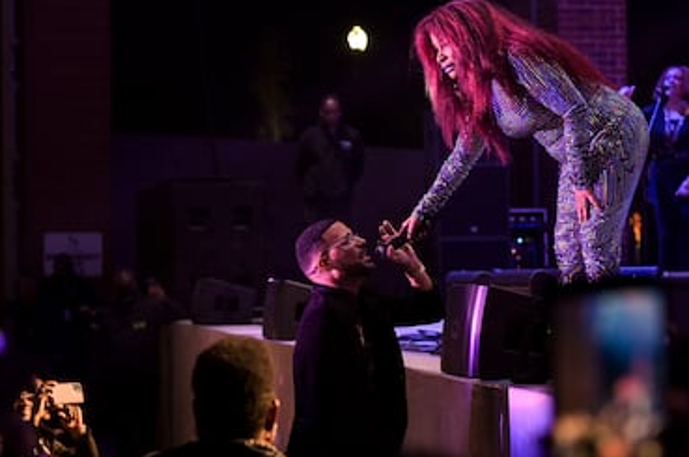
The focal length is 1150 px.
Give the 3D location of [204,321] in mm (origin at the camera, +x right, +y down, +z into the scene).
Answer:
(-898, 599, 7371)

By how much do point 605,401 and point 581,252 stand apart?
2.95 metres

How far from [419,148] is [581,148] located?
8.94 meters

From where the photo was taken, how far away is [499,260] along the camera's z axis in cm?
832

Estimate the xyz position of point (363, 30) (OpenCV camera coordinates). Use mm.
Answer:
(196, -2069, 12053)

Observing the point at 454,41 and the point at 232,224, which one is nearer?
the point at 454,41

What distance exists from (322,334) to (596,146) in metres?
1.03

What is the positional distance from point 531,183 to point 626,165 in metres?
6.27

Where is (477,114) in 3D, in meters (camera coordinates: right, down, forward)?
(0.43, -0.37, 3.77)

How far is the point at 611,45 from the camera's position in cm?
931

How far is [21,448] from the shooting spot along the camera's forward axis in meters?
1.17

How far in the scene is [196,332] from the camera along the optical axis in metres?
7.09

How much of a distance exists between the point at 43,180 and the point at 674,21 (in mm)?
6225

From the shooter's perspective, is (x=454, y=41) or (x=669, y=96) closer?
(x=454, y=41)

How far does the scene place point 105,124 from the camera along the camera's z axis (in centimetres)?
1038

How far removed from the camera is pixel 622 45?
9.34 metres

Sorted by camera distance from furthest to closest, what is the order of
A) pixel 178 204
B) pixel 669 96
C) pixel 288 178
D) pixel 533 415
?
pixel 288 178, pixel 178 204, pixel 669 96, pixel 533 415

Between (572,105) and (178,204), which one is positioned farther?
(178,204)

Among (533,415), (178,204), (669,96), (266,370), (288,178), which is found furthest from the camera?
(288,178)

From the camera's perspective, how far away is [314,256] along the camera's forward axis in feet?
12.6

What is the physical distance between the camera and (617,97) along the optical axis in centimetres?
364

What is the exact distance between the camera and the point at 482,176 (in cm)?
835

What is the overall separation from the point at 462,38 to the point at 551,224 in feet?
18.4
